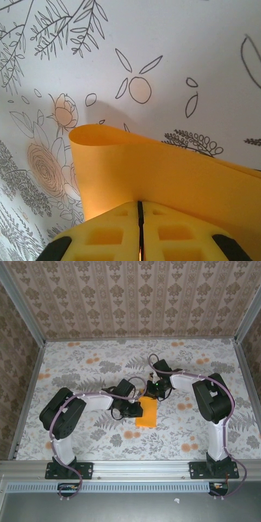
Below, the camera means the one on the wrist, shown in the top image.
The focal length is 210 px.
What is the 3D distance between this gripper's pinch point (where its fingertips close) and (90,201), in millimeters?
28

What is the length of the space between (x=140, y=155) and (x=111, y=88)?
0.089 feet

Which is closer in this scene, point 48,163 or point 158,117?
point 158,117

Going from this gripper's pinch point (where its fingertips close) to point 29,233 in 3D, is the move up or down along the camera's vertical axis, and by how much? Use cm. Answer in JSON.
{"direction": "down", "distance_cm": 6.7}

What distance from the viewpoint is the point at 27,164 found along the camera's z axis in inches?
6.11

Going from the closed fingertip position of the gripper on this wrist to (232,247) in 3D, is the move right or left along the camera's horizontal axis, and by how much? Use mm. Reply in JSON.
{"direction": "right", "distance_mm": 22}

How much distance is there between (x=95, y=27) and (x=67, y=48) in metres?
0.018

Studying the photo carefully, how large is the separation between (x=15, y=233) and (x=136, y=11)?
0.904ft

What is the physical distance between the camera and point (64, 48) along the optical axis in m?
0.088

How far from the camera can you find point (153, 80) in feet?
0.223

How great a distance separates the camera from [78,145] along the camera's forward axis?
0.091 meters

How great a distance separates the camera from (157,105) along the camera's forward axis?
70mm

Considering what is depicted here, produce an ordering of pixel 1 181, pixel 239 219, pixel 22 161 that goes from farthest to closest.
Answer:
pixel 1 181 > pixel 22 161 > pixel 239 219

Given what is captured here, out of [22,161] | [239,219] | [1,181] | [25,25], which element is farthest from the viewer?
[1,181]

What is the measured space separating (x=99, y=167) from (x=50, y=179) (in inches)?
2.55

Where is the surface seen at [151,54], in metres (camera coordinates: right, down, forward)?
(0.006, -0.023, 0.065)

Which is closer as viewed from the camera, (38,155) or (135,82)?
(135,82)

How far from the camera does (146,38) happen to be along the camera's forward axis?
0.064 m

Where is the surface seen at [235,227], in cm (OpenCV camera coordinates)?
(3.4, 3.2, 6.7)

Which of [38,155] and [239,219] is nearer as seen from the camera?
[239,219]

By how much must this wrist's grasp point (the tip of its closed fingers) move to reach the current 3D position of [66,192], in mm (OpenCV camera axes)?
(-44, 3, 39)

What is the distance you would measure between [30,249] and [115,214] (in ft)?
0.697

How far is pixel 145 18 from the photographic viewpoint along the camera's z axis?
62 mm

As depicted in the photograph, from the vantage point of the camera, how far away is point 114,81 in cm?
7.8

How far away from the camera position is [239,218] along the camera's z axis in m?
0.065

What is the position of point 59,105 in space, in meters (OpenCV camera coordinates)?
(-0.034, -0.012, 0.104)

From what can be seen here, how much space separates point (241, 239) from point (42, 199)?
0.458 feet
